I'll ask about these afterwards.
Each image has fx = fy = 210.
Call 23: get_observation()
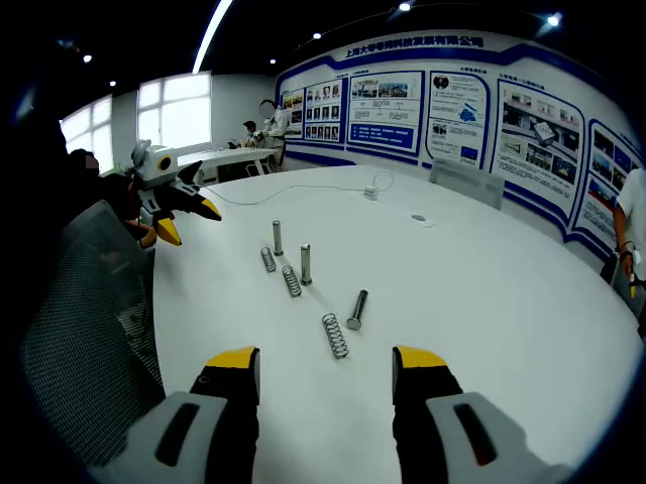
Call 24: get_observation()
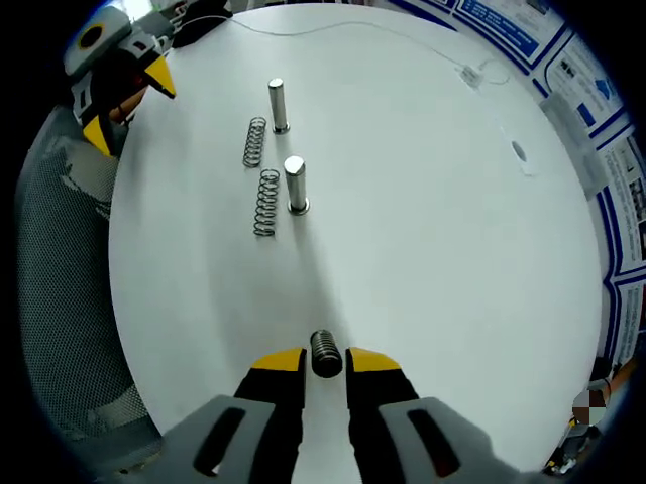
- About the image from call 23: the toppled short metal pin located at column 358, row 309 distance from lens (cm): 24
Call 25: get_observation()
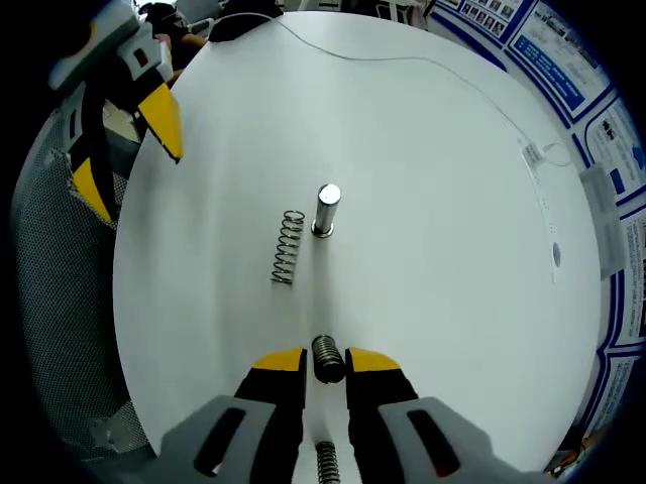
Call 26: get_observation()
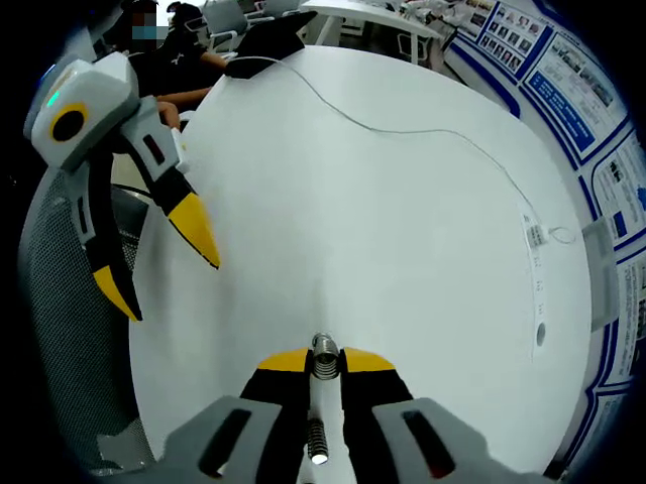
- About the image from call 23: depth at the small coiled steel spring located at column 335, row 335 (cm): 21
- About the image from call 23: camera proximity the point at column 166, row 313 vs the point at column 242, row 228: point at column 166, row 313
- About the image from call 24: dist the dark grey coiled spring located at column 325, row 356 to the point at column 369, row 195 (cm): 13
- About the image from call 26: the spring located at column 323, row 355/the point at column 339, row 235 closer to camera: spring located at column 323, row 355
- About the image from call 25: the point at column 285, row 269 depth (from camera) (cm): 15
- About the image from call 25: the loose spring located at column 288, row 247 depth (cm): 16
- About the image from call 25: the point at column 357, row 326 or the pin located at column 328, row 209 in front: pin located at column 328, row 209
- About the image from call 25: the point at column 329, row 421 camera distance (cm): 13
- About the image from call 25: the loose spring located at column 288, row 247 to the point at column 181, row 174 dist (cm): 13
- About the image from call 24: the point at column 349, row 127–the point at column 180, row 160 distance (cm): 17
